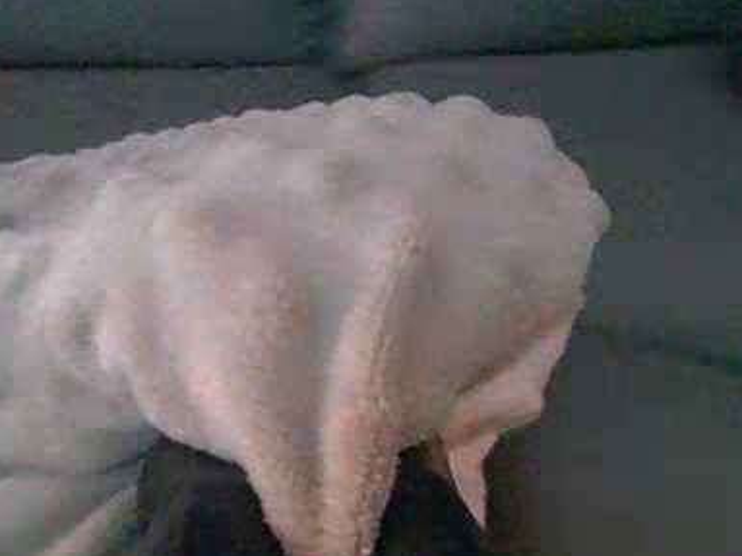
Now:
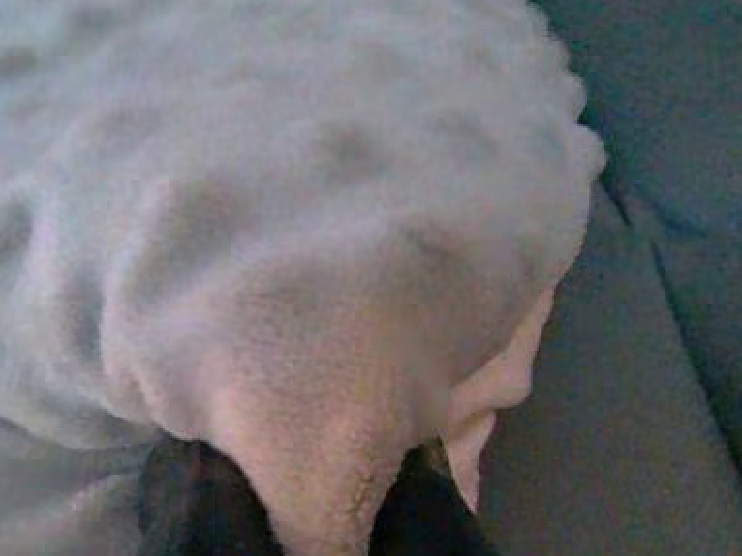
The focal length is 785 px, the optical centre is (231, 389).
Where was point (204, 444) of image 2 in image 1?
on the gripper
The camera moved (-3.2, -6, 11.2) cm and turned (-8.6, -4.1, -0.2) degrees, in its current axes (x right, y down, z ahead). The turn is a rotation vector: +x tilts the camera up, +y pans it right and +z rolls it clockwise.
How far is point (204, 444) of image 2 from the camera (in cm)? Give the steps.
Same point in image 1: it moves with the camera, so can't triangulate
Depth by eye ~ 7.6 cm
